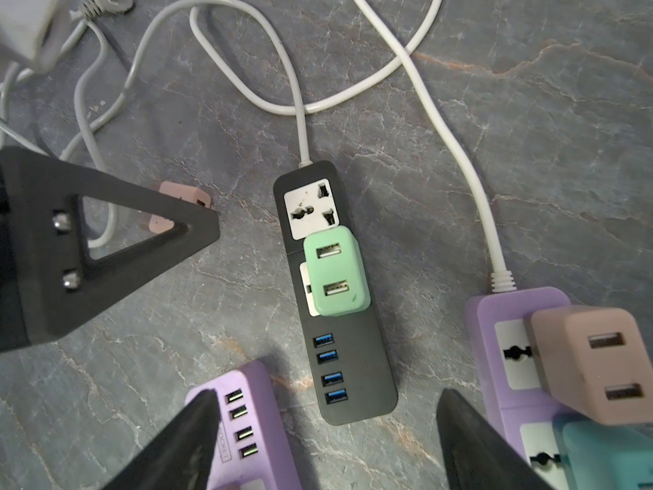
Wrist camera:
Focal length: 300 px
- If a gradient fades the image to black at its top edge, which of the black power strip near <352, 372> or the green plug near <336, 273> would be dimmed more?
- The green plug
- Reading the picture upward from its lower edge, which comes last, the teal plug near <629, 467> or the green plug near <336, 273>?
- The green plug
- In a copy of this image mirrored left-to-right, is the teal plug near <629, 467> to the right or left of the black power strip near <352, 372>?
- Left
- In 'from the camera, the green plug near <336, 273> is on the ___ of the teal plug near <629, 467>', which option is incorrect, left or right?
- Right
- If the lens is focused on the black power strip near <352, 372>, should I tell the photographer to turn the focus nearer or farther to sharpen the teal plug near <629, 467>?
- Nearer
- Suppose a depth sensor's output is colored so far things are bright and near things are dark. Which of the black power strip near <352, 372> or the teal plug near <629, 467> shows up darker?
- The teal plug
